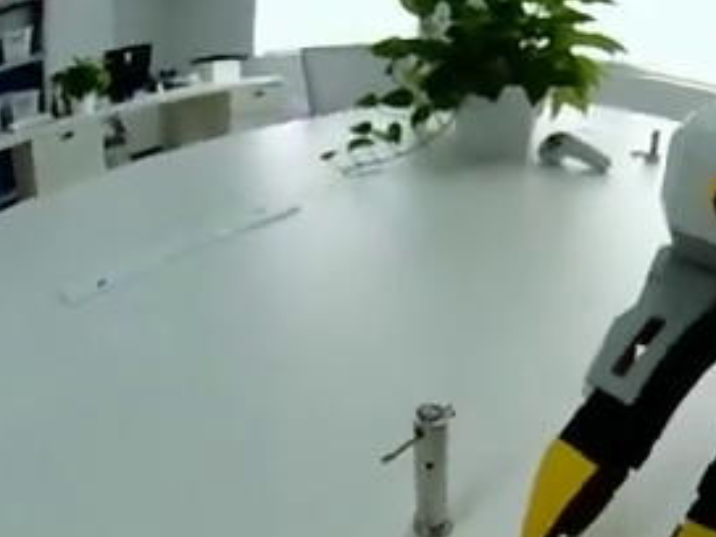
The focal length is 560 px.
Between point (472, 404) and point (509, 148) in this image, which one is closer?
point (472, 404)

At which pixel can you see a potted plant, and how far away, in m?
(493, 40), 0.837 m

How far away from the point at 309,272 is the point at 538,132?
82.1cm

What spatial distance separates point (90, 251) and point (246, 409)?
15.58 inches

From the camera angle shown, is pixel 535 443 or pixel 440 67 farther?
pixel 440 67

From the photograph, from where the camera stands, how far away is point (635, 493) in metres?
0.227

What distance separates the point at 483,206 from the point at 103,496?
0.530m

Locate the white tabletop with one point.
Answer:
[53, 406]

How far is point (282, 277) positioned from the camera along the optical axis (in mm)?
487

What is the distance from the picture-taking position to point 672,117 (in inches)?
83.39

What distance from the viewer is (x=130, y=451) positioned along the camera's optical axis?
0.944 ft

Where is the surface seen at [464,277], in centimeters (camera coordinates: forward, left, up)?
(46.7, -9.1, -0.8)

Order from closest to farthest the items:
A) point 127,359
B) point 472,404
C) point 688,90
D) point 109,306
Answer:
point 472,404 < point 127,359 < point 109,306 < point 688,90

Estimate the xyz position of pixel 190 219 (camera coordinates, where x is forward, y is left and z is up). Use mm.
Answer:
(666, 209, 64)

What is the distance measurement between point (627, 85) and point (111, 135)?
12.760 feet

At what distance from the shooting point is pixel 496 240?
0.547 metres

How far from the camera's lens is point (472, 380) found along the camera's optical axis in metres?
0.327

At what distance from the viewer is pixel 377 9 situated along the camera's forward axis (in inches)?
131.28

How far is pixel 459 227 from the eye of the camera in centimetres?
58.4
